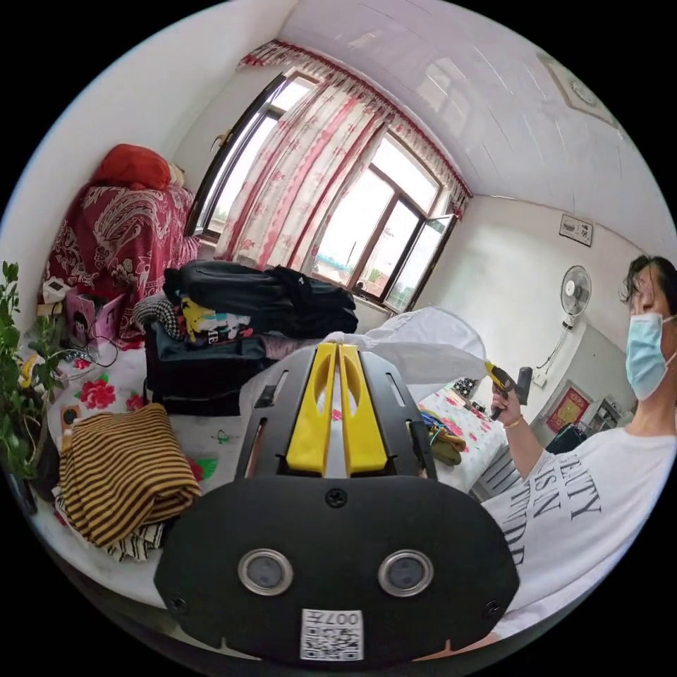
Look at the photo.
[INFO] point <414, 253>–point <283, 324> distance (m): 2.37
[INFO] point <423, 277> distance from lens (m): 2.31
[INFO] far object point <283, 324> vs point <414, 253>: point <414, 253>
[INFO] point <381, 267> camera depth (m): 2.39
